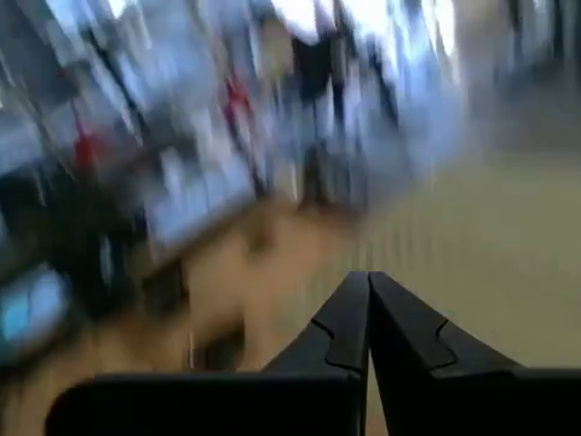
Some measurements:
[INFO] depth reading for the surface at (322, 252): 551 mm.
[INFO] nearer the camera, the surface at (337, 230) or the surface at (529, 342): The surface at (529, 342).
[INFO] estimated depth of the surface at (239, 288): 571 mm.
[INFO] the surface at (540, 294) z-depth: 350 mm.
